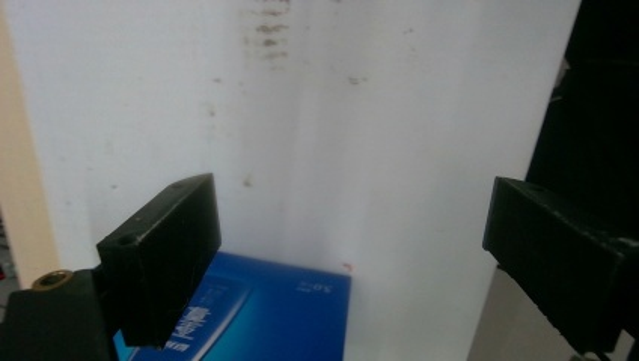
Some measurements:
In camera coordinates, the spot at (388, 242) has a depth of 33.0 centimeters.
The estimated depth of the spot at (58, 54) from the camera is 31.8 centimeters.
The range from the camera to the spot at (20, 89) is 33.7 centimeters.
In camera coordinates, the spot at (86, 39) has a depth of 30.9 centimeters.
